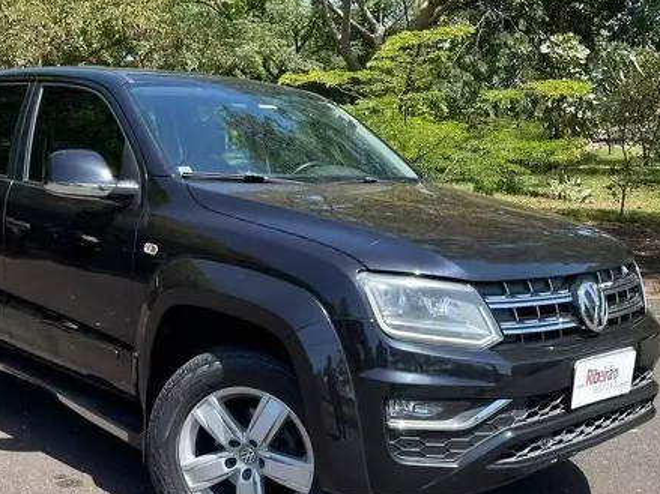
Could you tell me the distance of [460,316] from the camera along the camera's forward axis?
2.90 meters

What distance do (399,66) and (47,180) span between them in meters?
6.33

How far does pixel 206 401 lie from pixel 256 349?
26 cm

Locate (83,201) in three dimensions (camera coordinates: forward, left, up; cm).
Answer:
(380, 104, 19)

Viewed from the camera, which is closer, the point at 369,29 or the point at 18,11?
the point at 18,11

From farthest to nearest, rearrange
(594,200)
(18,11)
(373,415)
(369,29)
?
1. (369,29)
2. (594,200)
3. (18,11)
4. (373,415)

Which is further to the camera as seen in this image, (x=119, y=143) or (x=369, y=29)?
(x=369, y=29)

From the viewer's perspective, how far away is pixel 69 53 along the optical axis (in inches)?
503

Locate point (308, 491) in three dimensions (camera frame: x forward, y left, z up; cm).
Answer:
(306, 7, -83)

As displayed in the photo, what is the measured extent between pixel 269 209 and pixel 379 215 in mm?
397

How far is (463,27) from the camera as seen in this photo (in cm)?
1002

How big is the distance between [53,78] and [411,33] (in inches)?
237

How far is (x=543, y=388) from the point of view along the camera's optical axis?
2.97 metres

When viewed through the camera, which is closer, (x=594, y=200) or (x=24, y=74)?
(x=24, y=74)

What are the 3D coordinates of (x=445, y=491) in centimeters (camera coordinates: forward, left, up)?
(291, -37, -78)

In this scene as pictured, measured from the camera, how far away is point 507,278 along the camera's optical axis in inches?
117

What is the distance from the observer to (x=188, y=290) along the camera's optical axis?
3.27m

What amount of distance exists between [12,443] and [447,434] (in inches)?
96.8

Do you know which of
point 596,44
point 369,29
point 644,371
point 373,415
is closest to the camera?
point 373,415

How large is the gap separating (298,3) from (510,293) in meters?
19.6

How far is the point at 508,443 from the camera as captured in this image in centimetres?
291

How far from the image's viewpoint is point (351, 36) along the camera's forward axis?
19200mm

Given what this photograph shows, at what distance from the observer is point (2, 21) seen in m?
12.0
